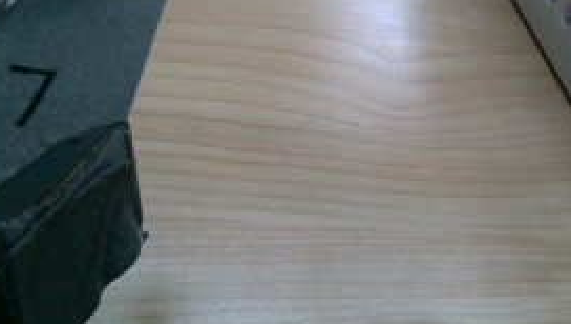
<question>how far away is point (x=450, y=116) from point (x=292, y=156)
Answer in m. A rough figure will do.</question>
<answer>Approximately 0.06 m</answer>
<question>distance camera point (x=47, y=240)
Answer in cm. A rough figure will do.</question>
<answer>Approximately 6 cm</answer>
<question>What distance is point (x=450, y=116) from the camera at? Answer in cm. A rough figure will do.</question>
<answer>Approximately 16 cm</answer>
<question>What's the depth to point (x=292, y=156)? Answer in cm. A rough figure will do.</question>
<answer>Approximately 14 cm</answer>
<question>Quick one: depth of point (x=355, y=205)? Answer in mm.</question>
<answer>Approximately 133 mm</answer>
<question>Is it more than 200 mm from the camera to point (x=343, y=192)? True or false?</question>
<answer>False</answer>
